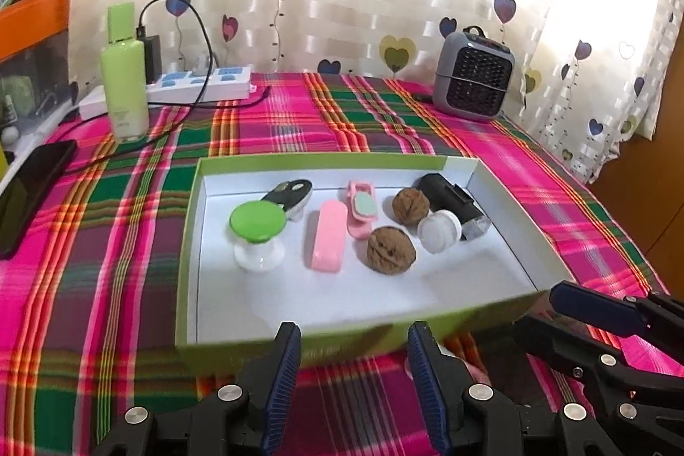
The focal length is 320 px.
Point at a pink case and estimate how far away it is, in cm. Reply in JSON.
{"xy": [328, 241], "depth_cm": 18.9}
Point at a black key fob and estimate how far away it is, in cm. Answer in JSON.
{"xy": [291, 194], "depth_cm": 21.3}
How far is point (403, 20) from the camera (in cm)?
47.4
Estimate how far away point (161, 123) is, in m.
0.307
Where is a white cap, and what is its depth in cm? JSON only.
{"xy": [439, 231], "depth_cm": 21.6}
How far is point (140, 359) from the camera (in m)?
0.138
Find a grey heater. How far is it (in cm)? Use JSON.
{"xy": [473, 76], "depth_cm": 39.1}
